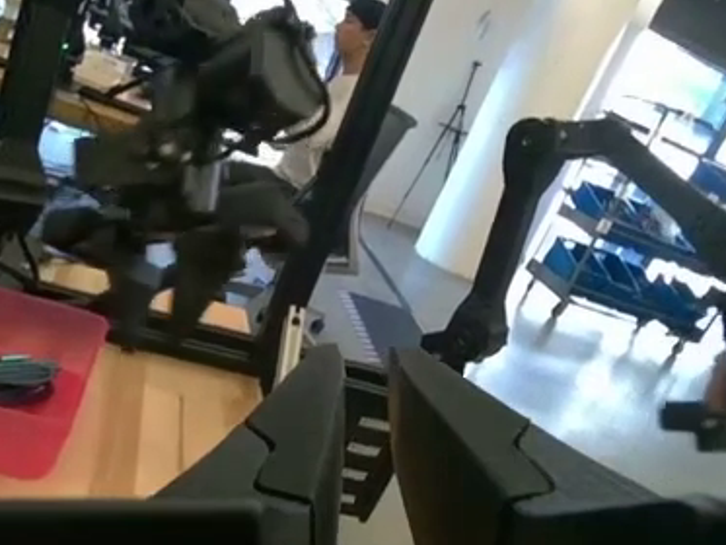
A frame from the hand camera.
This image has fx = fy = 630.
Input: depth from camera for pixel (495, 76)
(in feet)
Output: Roughly 15.3 ft
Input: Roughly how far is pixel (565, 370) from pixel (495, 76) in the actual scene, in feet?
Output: Roughly 7.1 ft
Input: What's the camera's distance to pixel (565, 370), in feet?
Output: Roughly 13.0 ft
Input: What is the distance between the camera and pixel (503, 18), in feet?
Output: Roughly 14.8 ft
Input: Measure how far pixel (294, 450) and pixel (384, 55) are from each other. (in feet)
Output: Roughly 2.1 ft
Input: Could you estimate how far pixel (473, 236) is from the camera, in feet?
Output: Roughly 15.3 ft
